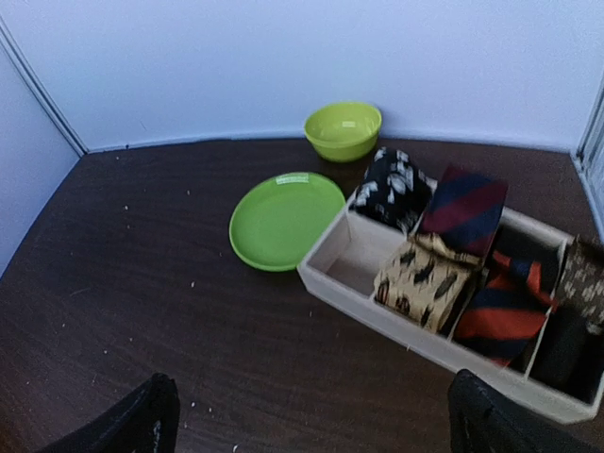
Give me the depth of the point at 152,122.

0.611 metres

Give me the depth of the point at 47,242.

0.534 metres

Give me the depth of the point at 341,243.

0.352 metres

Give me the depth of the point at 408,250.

0.266 metres

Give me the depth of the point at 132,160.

0.624 metres

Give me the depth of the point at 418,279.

0.244 metres

